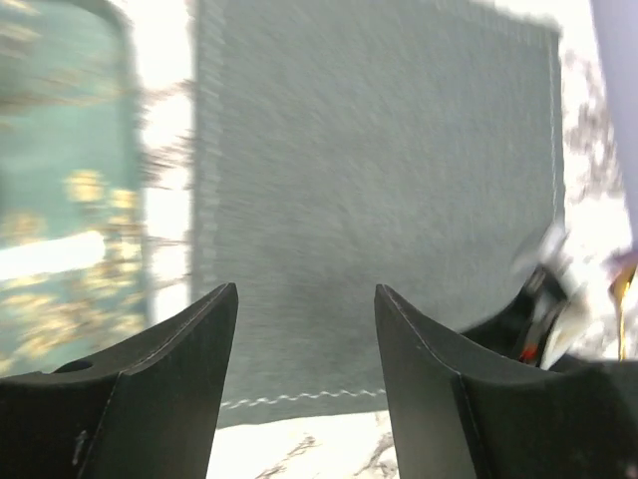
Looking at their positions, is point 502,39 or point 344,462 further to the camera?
point 502,39

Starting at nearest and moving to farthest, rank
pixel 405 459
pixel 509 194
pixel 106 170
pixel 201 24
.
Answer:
pixel 405 459, pixel 106 170, pixel 201 24, pixel 509 194

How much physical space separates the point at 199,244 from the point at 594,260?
0.292 metres

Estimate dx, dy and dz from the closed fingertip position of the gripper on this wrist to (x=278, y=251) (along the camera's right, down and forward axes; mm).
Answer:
(-35, -11, 226)

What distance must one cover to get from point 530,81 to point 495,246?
0.781 ft

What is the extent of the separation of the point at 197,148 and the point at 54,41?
0.133 metres

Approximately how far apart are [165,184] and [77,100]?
0.092 meters

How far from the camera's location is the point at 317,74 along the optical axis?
40.0 centimetres

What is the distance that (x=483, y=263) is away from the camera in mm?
475

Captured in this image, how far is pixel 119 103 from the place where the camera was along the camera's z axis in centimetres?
32.2

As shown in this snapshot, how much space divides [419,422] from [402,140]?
39.1 cm

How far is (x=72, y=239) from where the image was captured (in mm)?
303

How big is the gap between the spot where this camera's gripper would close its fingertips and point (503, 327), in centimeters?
20.2

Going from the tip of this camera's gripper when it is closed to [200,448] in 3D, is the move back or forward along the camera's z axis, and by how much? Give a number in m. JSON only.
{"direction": "back", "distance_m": 0.044}

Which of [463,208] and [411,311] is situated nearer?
[411,311]

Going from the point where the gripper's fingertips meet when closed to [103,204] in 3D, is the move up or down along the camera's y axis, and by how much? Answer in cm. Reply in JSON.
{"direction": "up", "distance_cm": 5.1}

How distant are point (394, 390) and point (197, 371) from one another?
2.21 inches

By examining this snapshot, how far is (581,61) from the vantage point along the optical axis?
0.571 meters

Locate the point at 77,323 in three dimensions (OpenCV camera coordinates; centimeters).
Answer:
(-19.1, 6.2, 30.2)

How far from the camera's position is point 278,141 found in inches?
14.96

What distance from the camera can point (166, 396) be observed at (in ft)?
0.271

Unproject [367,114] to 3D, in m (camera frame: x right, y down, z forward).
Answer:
(0.049, -0.140, 0.421)

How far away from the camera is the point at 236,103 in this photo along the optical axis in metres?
0.366

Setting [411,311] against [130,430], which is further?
[411,311]

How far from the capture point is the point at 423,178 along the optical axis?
0.446 metres

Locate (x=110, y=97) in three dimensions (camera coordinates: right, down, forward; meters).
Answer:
(-0.175, -0.121, 0.320)

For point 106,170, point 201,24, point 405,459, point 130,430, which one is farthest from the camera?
point 201,24
